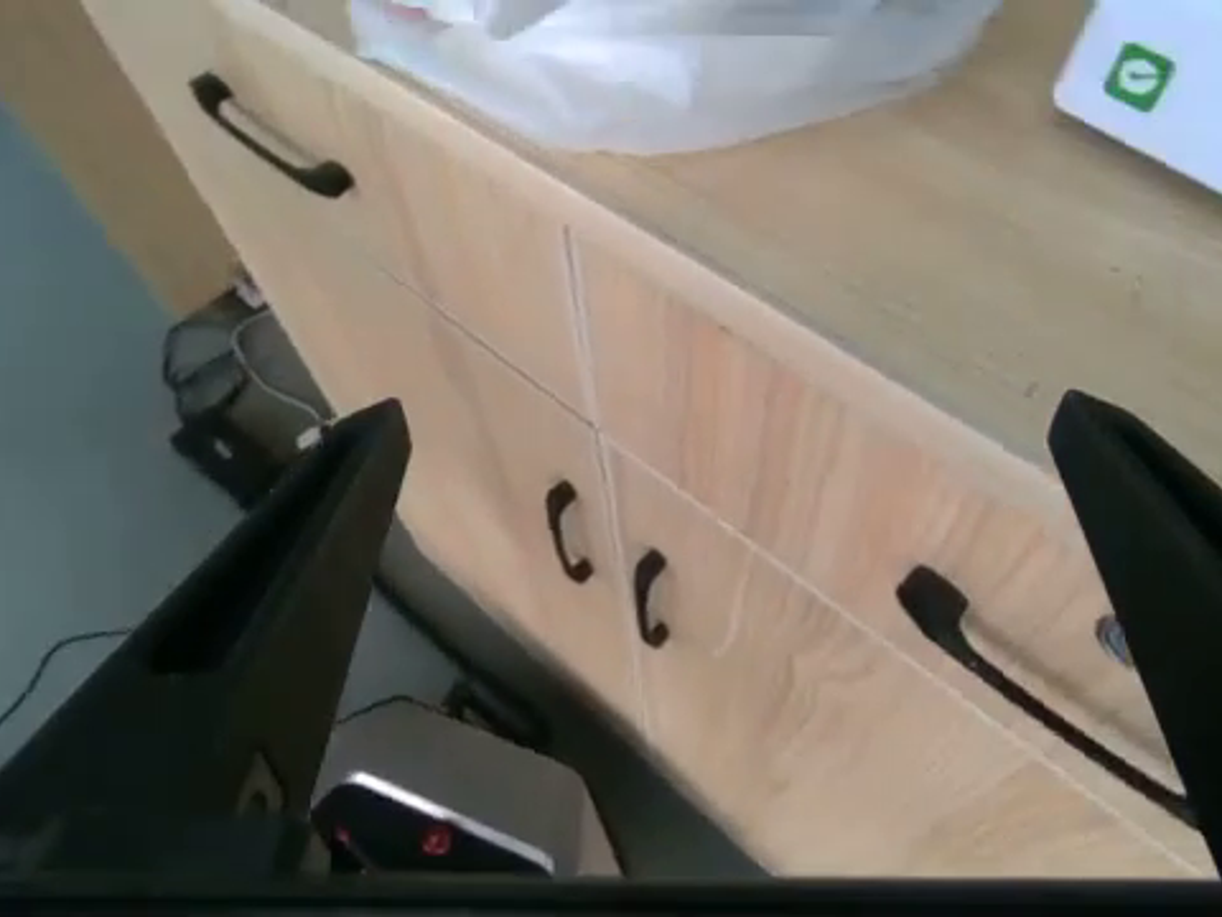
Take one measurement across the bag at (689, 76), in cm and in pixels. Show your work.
Real span ≈ 18.3 cm
Endpoints: (416, 76), (935, 76)
Span in pixels = 935 − 416 = 519 px
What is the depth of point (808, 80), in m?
0.273
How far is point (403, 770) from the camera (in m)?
0.814
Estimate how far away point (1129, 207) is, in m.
0.269
